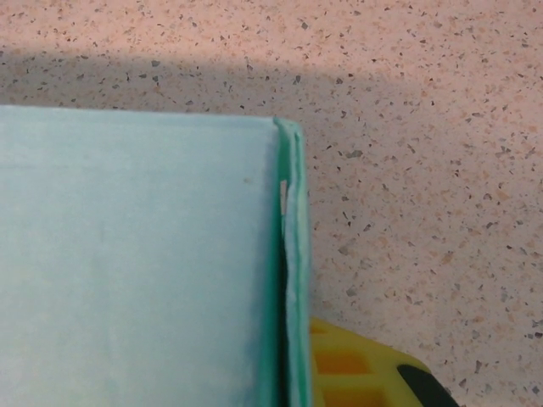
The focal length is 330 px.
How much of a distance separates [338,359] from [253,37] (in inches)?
6.13

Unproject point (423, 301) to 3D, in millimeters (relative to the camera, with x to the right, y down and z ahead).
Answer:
(62, 39, 135)

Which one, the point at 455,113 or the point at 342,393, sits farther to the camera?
the point at 455,113

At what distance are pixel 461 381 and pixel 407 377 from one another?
3.58 inches

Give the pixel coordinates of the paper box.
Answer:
[136,263]

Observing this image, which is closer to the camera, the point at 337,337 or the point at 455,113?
the point at 337,337

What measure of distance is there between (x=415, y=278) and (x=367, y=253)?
2.2 centimetres

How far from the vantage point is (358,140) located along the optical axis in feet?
0.501

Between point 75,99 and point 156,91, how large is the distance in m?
0.040

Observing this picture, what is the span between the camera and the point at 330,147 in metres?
0.152

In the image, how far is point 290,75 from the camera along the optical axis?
0.162 meters

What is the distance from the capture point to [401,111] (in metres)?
0.156

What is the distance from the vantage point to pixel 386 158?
150 mm

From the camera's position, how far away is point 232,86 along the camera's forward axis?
0.162m

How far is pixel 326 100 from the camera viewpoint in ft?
0.519

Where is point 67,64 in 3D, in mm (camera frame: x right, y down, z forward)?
(-105, -73, 168)

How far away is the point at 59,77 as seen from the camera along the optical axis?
166 millimetres

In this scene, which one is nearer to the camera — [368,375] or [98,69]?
[368,375]
